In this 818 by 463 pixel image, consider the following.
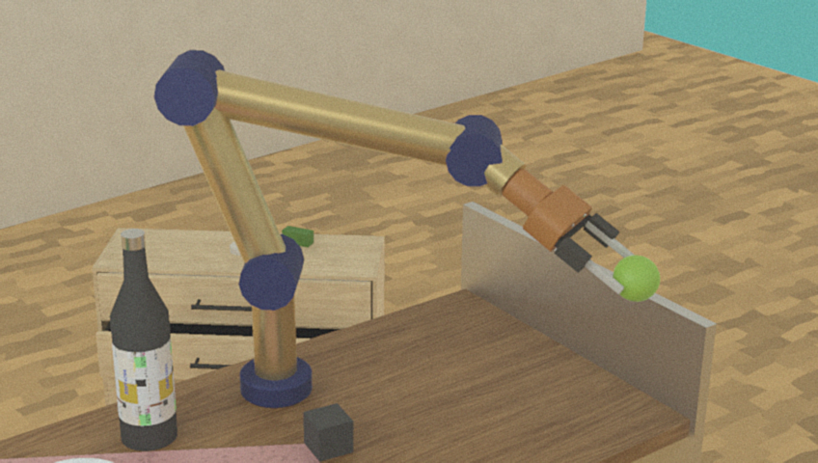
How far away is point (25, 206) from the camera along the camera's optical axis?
14.551 feet

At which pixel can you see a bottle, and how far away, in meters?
(142, 354), 1.699 meters

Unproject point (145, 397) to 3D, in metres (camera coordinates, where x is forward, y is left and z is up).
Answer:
(1.725, 0.345, -0.218)

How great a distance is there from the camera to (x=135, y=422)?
5.711 feet

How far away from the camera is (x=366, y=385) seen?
192.0cm

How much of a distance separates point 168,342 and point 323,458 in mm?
255

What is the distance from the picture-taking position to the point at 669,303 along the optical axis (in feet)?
6.038

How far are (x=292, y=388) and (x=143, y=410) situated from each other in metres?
0.221

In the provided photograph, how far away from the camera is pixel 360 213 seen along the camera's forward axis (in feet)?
14.907

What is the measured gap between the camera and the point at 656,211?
15.034 ft

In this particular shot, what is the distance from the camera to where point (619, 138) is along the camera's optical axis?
5270 mm

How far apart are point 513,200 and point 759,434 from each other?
1714mm

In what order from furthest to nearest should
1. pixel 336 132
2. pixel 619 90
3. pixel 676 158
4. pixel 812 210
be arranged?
1. pixel 619 90
2. pixel 676 158
3. pixel 812 210
4. pixel 336 132

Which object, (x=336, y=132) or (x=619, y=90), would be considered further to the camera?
(x=619, y=90)

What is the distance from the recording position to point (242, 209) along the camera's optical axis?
1.759 m

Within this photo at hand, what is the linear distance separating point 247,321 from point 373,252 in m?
0.310

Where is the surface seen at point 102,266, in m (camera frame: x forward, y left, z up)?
(2.773, 0.644, -0.074)

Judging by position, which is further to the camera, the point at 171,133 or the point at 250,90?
the point at 171,133
